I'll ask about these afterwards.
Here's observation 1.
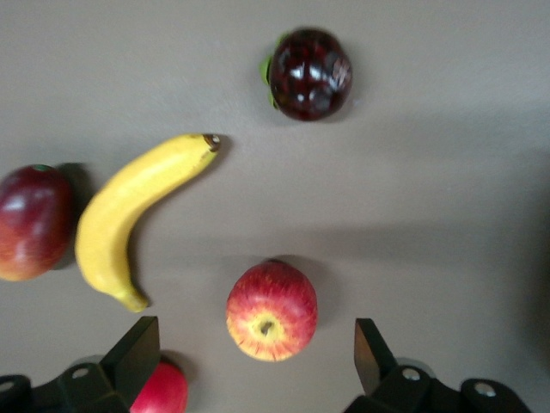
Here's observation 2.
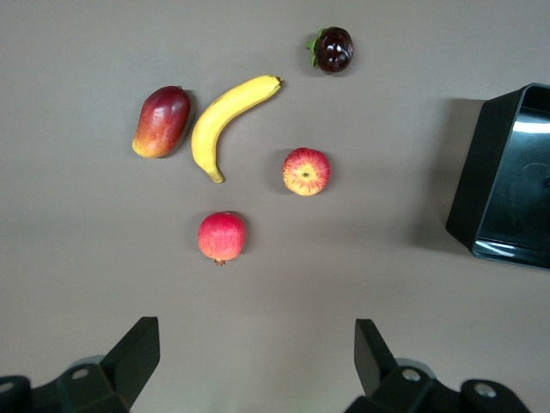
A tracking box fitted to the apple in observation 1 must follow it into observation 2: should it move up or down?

up

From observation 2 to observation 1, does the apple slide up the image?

no

